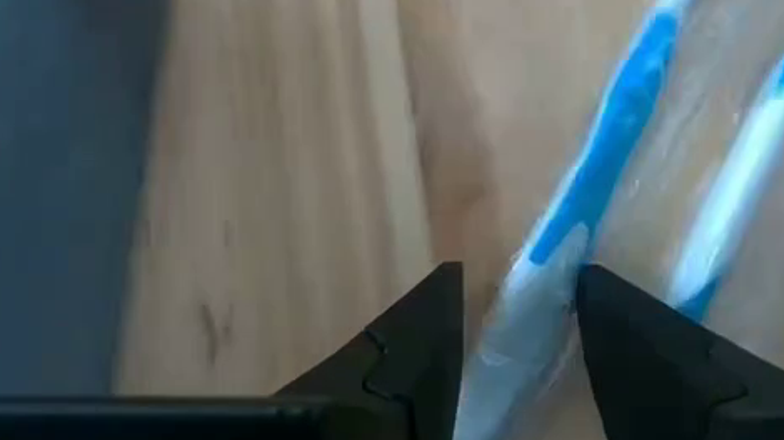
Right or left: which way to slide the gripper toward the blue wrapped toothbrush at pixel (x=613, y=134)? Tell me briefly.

For the blue wrapped toothbrush at pixel (x=613, y=134), it's right.

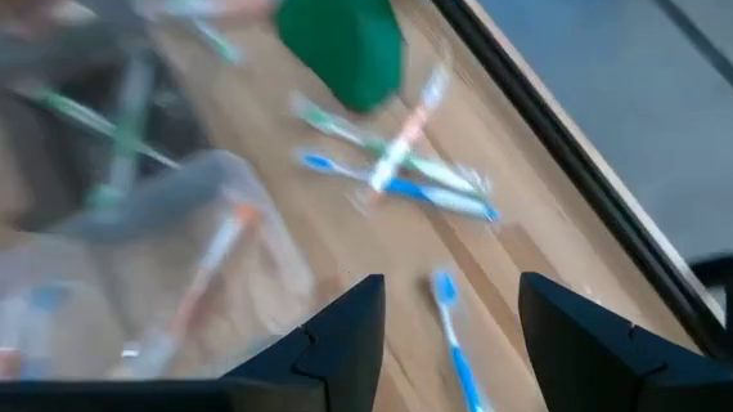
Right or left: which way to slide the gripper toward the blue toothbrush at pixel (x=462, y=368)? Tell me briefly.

For the blue toothbrush at pixel (x=462, y=368), it's right.

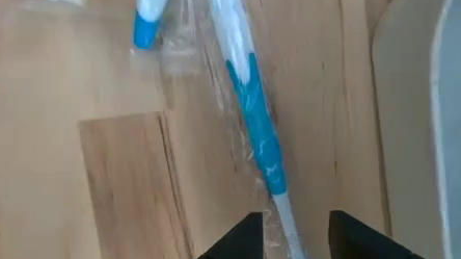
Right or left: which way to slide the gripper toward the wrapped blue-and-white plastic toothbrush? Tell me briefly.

For the wrapped blue-and-white plastic toothbrush, it's left.

